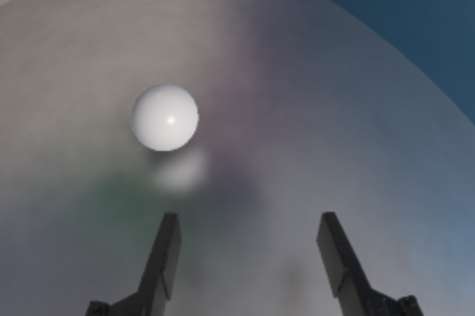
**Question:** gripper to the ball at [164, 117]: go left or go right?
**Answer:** Left.

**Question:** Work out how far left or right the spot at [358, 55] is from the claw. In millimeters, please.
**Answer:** 131 millimeters right.

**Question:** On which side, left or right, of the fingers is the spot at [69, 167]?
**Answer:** Left.

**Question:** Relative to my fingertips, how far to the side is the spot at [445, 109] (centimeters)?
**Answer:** 21.8 centimeters right.

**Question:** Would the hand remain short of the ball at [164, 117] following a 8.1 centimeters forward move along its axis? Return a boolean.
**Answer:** False

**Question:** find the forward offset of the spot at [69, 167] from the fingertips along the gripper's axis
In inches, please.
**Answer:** 2.8 inches.

